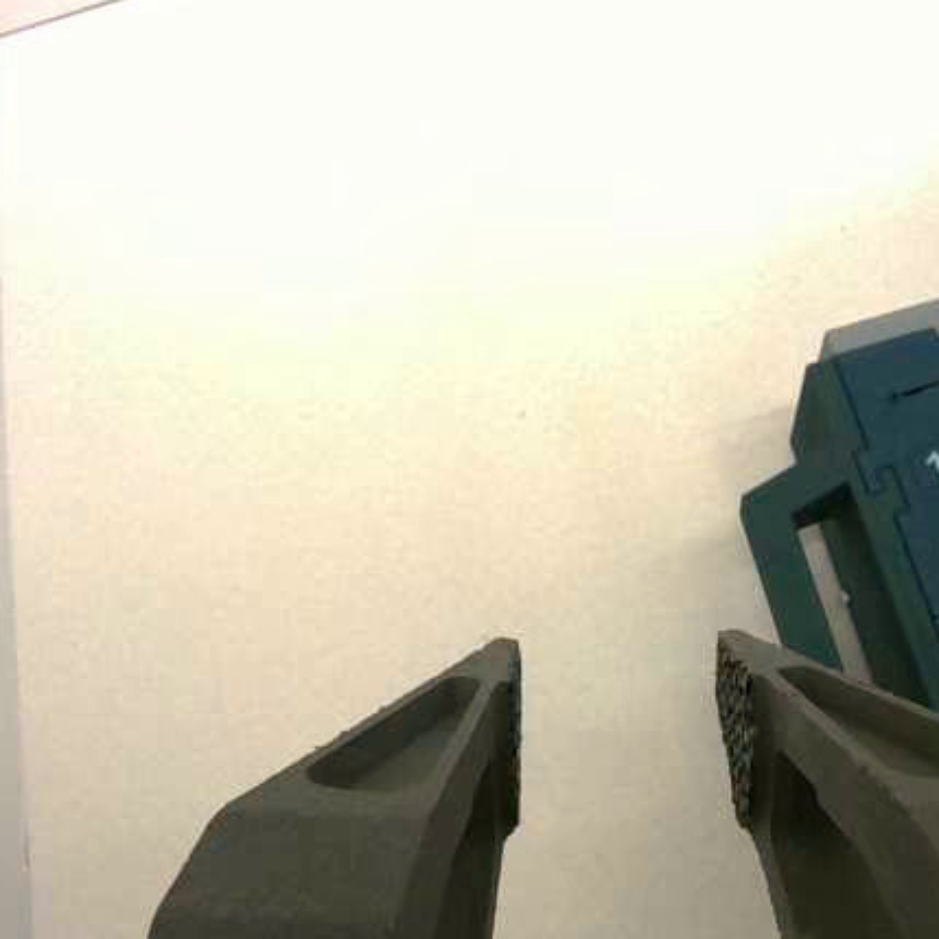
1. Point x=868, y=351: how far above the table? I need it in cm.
approximately 8.9 centimetres
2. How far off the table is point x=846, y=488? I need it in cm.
approximately 8.5 centimetres
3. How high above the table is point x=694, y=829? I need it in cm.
approximately 0.0 centimetres
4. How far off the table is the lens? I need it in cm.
approximately 40.9 centimetres
